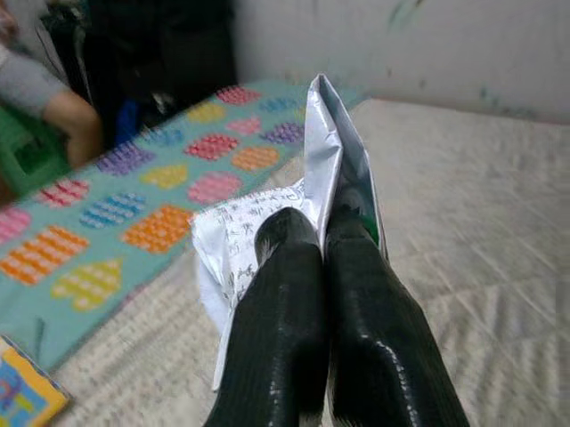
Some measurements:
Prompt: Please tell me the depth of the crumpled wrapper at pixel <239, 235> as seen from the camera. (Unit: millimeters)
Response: 129

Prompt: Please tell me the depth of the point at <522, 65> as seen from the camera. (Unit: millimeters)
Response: 1041

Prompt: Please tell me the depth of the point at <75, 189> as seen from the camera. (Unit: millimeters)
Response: 935

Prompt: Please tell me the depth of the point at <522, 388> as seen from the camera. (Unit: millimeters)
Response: 456

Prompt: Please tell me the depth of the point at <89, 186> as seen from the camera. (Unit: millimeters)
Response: 943

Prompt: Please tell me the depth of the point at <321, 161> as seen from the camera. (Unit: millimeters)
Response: 102

